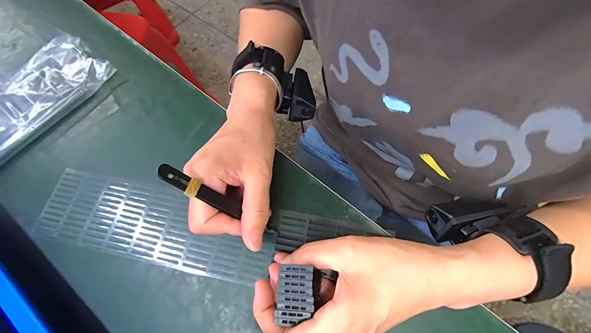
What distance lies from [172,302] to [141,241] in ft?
0.21

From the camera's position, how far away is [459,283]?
19.4cm

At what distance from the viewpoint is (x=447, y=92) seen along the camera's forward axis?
0.699ft

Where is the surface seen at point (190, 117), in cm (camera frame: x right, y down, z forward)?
(-11.8, -5.5, 32.5)

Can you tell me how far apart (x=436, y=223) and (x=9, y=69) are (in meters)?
0.53

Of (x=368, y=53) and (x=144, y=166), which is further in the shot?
(x=144, y=166)

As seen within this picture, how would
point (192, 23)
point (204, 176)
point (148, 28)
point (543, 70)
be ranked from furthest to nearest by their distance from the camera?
point (192, 23) → point (148, 28) → point (204, 176) → point (543, 70)

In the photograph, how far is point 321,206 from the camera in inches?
10.81

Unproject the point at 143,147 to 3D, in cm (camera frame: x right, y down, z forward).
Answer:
(-16.4, -2.0, 31.2)

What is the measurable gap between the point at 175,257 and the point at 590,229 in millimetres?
340

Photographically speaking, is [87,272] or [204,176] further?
[87,272]

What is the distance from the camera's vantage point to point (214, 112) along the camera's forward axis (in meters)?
0.32

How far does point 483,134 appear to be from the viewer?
21.7 centimetres

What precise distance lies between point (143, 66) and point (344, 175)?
0.31m

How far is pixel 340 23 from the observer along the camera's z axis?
24.2cm

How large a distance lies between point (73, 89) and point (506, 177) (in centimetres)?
44.6

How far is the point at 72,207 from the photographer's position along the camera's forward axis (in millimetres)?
290

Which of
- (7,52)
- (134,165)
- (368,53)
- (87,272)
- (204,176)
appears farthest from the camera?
(7,52)

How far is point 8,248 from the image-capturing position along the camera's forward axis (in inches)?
10.65

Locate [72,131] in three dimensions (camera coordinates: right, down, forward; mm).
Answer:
(-249, -39, 323)

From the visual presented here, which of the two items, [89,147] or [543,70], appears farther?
[89,147]

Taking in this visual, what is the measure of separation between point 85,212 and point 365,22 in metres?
0.31

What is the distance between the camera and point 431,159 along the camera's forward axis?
10.82 inches
